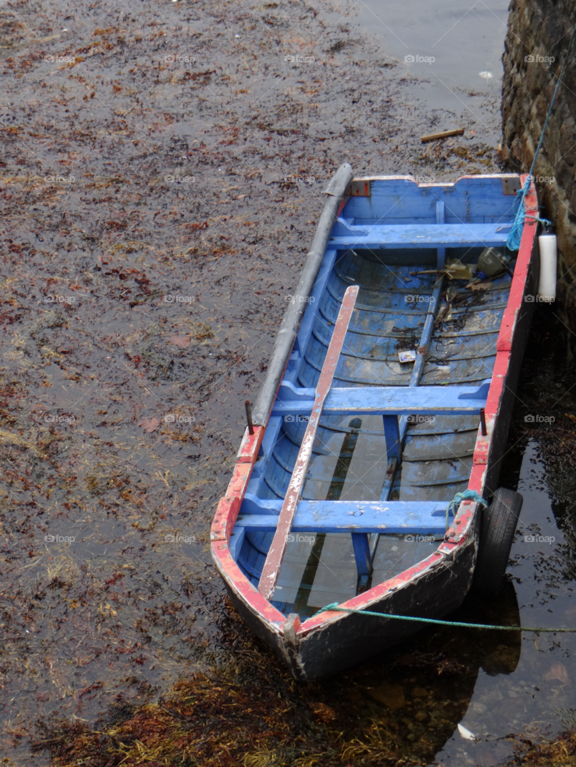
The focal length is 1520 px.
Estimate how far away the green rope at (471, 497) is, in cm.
1028.9
